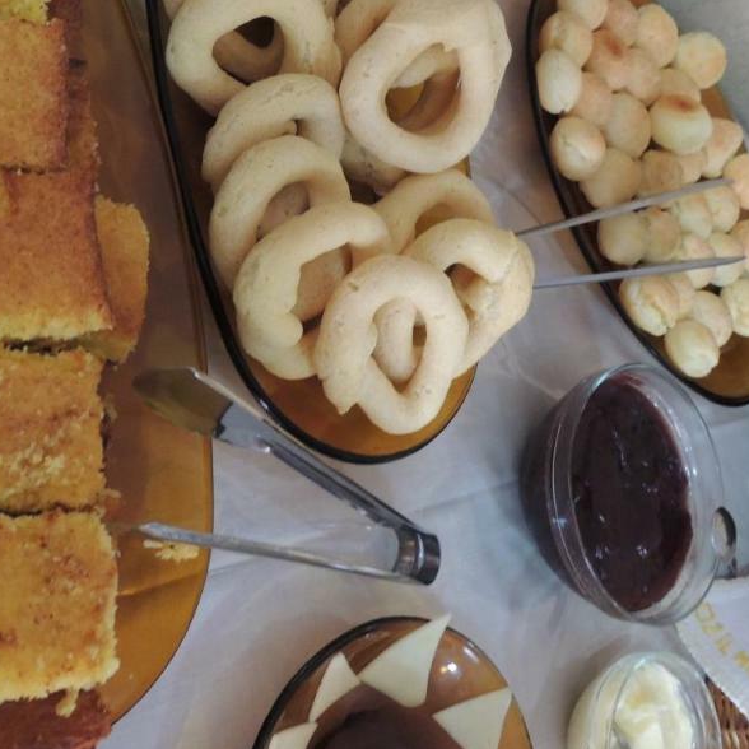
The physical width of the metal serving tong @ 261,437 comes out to 46 millimeters.
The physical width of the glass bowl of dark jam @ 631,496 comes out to 124 millimeters.
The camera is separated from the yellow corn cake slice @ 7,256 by 442 millimeters.
